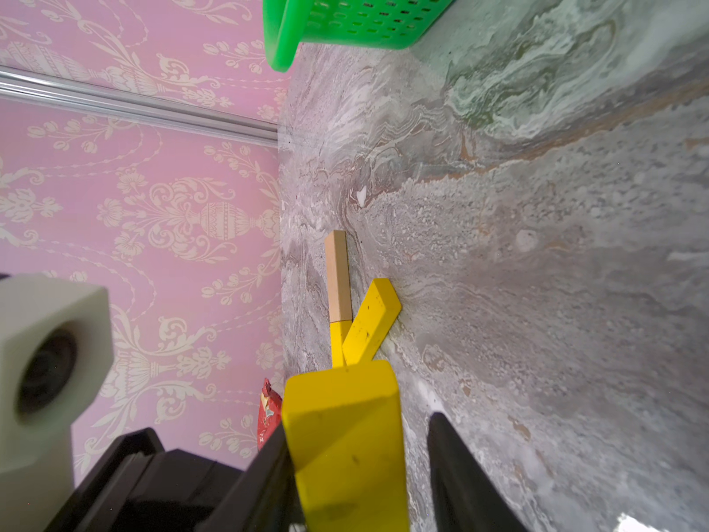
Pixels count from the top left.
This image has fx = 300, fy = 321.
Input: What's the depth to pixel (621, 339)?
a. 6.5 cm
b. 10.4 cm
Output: b
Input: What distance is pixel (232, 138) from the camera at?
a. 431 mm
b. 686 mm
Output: b
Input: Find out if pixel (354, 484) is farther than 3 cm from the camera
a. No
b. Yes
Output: b
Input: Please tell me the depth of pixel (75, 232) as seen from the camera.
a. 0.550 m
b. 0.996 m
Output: a
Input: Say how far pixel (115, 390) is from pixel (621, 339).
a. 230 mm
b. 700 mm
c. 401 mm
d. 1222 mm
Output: b
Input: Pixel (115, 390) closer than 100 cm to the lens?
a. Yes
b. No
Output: a
